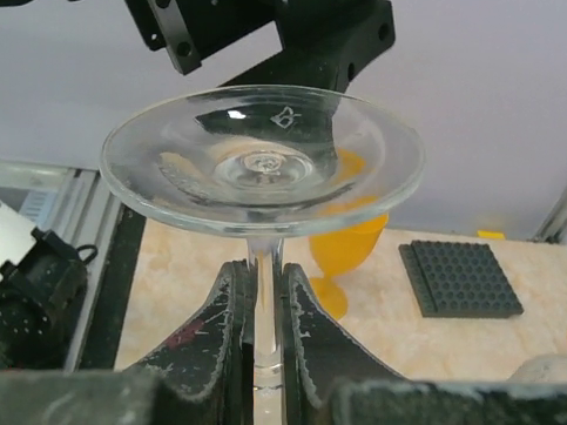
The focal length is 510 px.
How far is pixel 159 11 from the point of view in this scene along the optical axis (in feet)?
0.62

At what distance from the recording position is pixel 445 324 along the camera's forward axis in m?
0.68

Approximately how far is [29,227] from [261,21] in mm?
346

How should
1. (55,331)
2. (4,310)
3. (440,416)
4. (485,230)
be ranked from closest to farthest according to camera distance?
1. (440,416)
2. (4,310)
3. (55,331)
4. (485,230)

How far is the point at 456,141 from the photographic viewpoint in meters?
0.77

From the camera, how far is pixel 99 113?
0.71 metres

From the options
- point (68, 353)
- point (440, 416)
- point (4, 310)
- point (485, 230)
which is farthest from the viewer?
point (485, 230)

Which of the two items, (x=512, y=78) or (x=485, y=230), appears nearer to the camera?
(x=512, y=78)

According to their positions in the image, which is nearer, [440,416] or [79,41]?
[440,416]

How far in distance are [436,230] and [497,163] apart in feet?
0.52

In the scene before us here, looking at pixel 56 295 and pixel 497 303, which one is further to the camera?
pixel 497 303

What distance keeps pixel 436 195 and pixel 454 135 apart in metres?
0.12

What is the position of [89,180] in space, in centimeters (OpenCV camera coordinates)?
(-29.2, -4.9, 76.3)

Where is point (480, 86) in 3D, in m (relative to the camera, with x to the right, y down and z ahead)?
(0.275, -0.176, 0.705)

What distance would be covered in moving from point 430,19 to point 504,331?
42.5cm

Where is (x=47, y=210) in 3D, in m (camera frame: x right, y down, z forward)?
(-0.328, -0.003, 0.702)

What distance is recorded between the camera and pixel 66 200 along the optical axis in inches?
28.48

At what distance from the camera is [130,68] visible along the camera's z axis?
2.194 feet

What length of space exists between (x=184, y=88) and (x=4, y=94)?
0.25 metres

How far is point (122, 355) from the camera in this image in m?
0.57

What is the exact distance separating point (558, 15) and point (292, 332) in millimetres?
706

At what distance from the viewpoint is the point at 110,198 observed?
75.2cm

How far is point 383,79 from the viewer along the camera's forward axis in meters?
0.69
